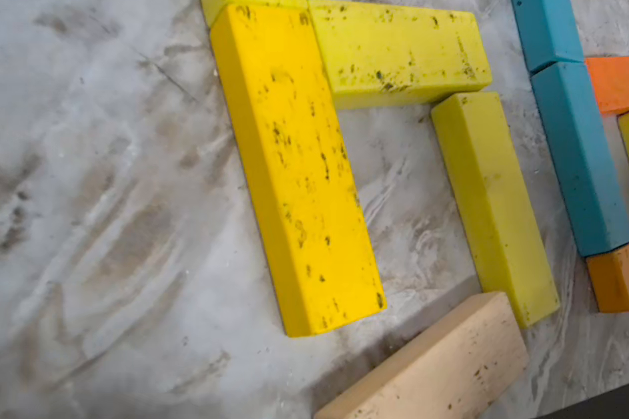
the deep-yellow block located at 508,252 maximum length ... 87 mm.
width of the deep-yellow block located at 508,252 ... 30 mm.
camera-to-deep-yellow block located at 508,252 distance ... 173 mm.
